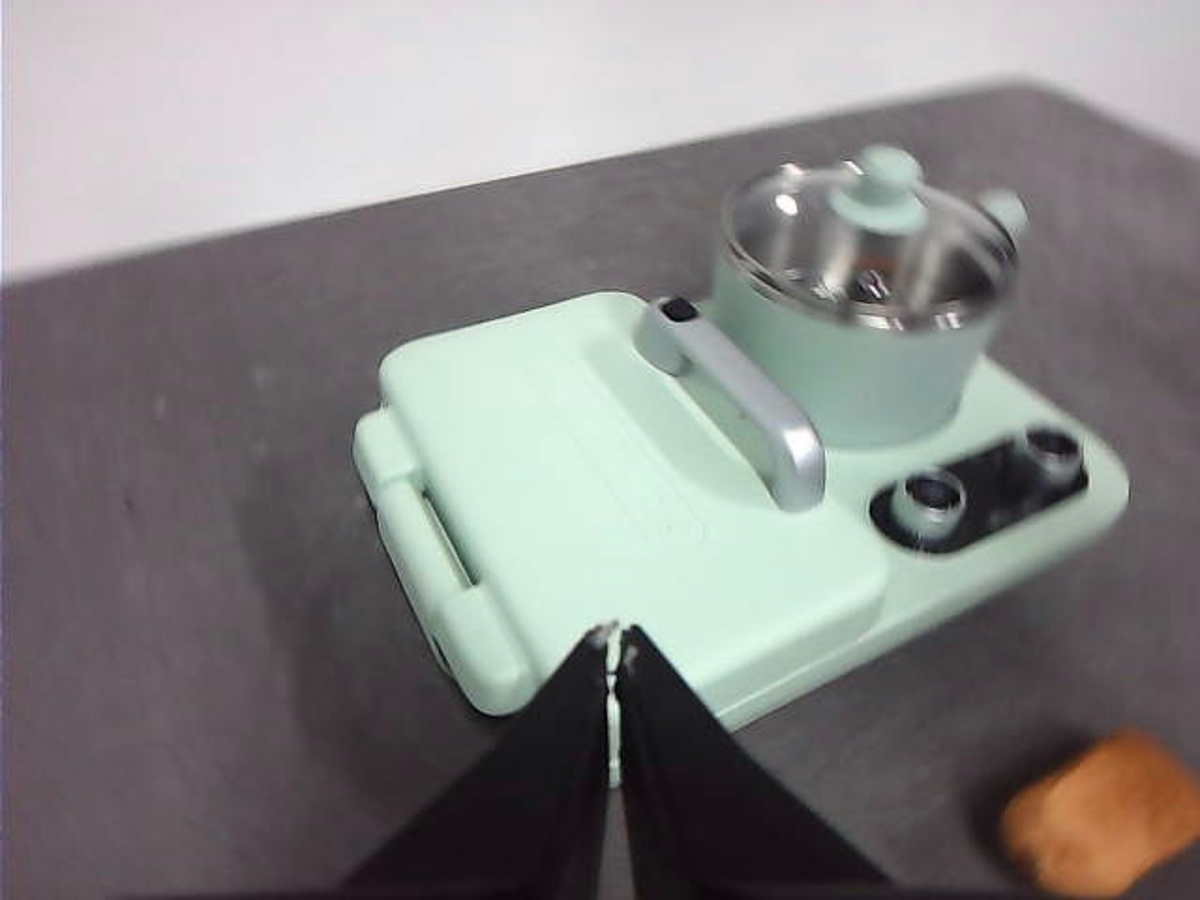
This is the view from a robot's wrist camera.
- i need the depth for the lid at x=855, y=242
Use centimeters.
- Estimated at 44.7 centimeters.
